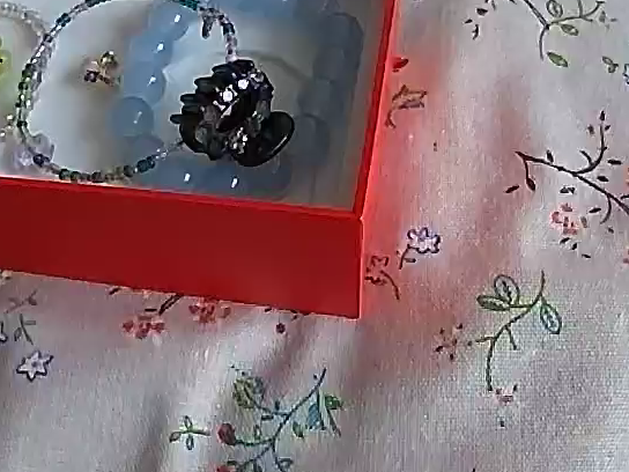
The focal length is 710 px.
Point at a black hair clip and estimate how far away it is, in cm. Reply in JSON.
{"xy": [227, 119], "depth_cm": 16.0}
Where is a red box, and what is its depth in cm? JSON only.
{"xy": [285, 256], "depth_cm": 16.1}
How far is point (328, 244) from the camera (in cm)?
15.2
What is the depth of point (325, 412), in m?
0.177
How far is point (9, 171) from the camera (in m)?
0.173
